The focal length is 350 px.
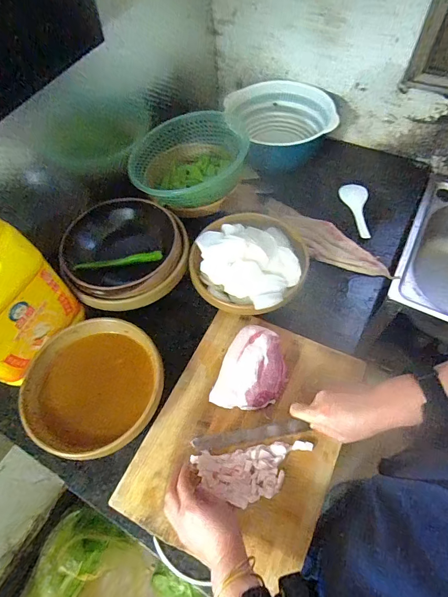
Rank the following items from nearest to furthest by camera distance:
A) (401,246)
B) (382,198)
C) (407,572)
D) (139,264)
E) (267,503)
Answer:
(407,572)
(267,503)
(139,264)
(401,246)
(382,198)

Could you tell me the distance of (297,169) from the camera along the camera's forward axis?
0.924 metres

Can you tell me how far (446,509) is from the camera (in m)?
0.264

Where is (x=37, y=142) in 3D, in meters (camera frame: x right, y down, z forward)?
(-0.395, -0.331, 0.743)

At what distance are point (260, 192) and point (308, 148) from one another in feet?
0.857

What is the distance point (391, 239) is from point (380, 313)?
0.177 m

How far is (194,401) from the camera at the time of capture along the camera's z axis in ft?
1.956

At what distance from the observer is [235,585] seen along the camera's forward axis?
14.80 inches

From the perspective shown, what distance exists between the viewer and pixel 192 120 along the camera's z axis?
82.1cm

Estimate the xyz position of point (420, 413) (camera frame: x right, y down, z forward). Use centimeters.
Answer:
(22.0, 12.9, 39.3)

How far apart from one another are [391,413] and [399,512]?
107mm

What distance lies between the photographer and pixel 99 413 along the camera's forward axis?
22.72 inches

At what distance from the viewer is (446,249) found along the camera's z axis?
0.967 meters

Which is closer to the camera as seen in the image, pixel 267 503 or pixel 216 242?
pixel 267 503

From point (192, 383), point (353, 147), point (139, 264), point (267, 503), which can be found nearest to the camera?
point (267, 503)

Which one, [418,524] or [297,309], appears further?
[297,309]

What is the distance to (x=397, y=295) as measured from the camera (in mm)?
729

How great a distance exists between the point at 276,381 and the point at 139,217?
0.426m

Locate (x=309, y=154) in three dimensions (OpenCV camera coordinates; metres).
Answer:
(0.236, -0.396, 0.963)

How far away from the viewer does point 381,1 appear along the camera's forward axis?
0.716m

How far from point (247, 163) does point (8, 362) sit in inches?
27.25

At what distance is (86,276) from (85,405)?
0.786 feet

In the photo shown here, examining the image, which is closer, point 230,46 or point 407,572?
point 407,572
